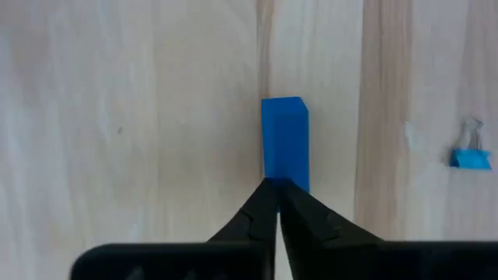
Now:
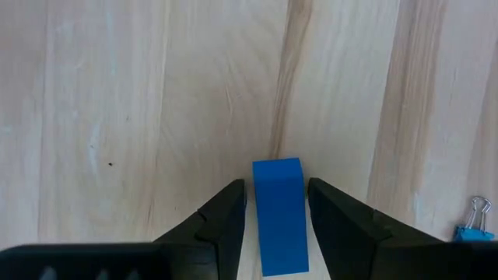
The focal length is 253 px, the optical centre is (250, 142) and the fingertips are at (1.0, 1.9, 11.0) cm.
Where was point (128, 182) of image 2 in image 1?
[137, 146]
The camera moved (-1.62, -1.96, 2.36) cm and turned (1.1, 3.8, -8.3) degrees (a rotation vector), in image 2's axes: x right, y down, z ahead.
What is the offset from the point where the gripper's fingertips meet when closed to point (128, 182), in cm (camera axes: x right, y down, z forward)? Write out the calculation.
Same point in image 1: (137, 146)
Lens distortion: small
With the camera's turn undone = (137, 146) rotated by (-1.1, -3.8, 8.3) degrees = (117, 133)
Shift in y = 133 - 182 = -49 px
Pixels from centre = 133 - 142 = -9 px
Depth = (focal length · move down - pixels from centre · move ahead) / shift = (253 · (-1.96) - (-9) · 2.36) / (-49) = (-495.88 - (-21.24)) / (-49) = -474.64 / (-49) = 9.7 cm
Right of the camera = (x - centre x) · depth / focal length = (128 - 250) · 9.7 / 253 = -4.7 cm
Down from the camera = (y - centre y) · depth / focal length = (182 - 142) · 9.7 / 253 = 1.5 cm
From the fingertips = (right, down, depth) - fingertips = (-4.7, 1.5, 9.7) - (1.0, 1.9, 11.0) = (-5.7, -0.4, -1.3) cm
Would the fingertips close on that exact spot? no
